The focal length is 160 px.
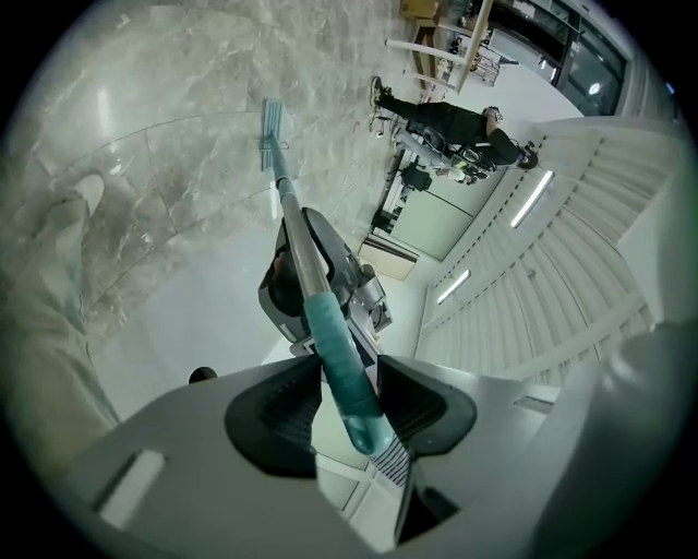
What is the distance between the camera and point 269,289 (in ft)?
0.495

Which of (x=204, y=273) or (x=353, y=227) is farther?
(x=353, y=227)

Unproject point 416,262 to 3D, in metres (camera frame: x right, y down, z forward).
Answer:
(1.960, -0.479, 4.726)

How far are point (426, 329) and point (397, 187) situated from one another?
3693mm

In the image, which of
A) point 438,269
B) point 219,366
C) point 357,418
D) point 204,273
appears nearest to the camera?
point 357,418

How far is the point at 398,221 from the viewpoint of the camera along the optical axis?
175.22 inches

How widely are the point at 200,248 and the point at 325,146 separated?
1.107m

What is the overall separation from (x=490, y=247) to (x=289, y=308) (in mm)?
4297

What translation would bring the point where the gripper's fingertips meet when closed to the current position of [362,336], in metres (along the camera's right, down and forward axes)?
(0.003, -0.001, 0.033)

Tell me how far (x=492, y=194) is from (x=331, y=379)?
5093 mm

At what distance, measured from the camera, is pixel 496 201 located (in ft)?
9.654

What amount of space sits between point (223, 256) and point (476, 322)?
3.518 meters

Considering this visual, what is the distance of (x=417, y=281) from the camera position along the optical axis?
5.205 m

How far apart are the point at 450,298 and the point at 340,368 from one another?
433.1 centimetres

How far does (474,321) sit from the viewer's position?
255.1cm

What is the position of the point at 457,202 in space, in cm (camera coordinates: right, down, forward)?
(274.2, -195.4, 357.4)

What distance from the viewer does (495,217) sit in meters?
3.115

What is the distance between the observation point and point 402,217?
14.248ft

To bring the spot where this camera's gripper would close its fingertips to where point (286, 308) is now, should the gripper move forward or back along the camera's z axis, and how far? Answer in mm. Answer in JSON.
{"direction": "forward", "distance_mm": 40}

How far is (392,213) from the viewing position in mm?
4256

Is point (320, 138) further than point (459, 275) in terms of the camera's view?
No

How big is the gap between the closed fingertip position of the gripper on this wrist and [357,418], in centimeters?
4.5

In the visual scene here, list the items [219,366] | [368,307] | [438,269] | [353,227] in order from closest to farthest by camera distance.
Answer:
1. [368,307]
2. [219,366]
3. [353,227]
4. [438,269]

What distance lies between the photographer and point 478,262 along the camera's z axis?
3228 mm

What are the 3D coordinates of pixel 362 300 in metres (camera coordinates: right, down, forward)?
(0.013, 0.024, 0.177)

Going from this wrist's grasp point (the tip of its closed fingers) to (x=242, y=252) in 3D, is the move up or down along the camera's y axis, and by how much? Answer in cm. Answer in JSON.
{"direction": "up", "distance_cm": 16.9}
